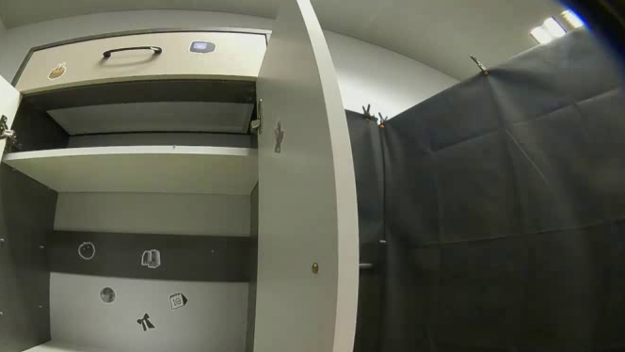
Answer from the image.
- The point at column 335, row 33: how much farther than the point at column 272, row 40? In mm, please.
- 1313 mm behind.
- The point at column 53, row 187: how much farther than the point at column 329, row 344? In mm, please.
- 361 mm behind.
- The point at column 437, row 178: how much farther than the point at column 345, row 189? In mm, please.
- 895 mm behind.
- How far does the point at column 460, row 213 lie from the point of view of this shot? In mm, please.
- It's 983 mm away.
- Please give distance of the point at column 272, row 40 from the point at column 53, row 187. In mm, please.
- The distance is about 615 mm.
